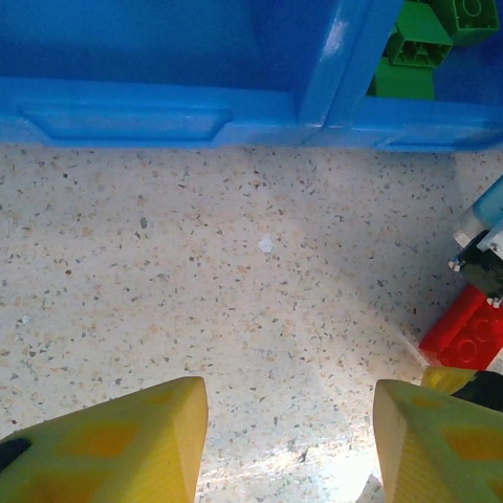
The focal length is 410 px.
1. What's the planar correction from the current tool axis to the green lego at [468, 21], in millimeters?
right 104 millimeters; up 85 millimeters
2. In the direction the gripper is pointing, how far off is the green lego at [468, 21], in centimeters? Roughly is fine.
~21 centimeters
